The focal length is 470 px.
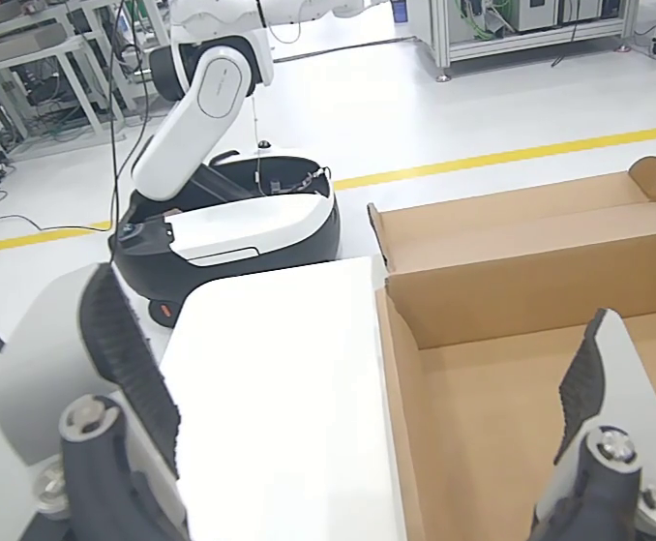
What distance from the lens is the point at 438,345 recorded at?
1.159 ft

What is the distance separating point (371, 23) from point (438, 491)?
14.920 feet

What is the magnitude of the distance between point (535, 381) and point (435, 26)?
2917 mm

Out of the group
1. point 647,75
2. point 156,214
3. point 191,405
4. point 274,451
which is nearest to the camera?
point 274,451

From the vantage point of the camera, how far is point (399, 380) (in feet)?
0.839

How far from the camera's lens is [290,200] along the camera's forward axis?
1408 mm

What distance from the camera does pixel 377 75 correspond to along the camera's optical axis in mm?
3077

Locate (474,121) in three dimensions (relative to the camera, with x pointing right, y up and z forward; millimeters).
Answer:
(739, 752, 2316)

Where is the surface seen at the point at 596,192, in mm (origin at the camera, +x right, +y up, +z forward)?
(318, 93, 530)

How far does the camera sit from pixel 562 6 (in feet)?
8.749

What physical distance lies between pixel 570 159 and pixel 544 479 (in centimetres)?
193.9

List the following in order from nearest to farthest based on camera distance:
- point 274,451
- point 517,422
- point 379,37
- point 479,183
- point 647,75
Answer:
point 517,422 < point 274,451 < point 479,183 < point 647,75 < point 379,37

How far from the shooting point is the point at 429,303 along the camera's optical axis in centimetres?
33.8

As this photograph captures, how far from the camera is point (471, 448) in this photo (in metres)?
0.281

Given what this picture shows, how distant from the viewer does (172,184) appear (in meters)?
1.378

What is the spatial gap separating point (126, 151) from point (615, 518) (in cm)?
320.0

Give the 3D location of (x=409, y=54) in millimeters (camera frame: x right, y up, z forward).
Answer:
(580, 1530, 3284)

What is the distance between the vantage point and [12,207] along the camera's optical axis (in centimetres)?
263.0

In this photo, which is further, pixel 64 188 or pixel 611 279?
pixel 64 188

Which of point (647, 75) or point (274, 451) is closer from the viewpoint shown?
point (274, 451)

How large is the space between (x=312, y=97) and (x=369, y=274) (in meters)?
2.776

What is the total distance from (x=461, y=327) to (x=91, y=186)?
105.93 inches

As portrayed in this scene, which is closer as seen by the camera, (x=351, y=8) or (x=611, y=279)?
(x=611, y=279)
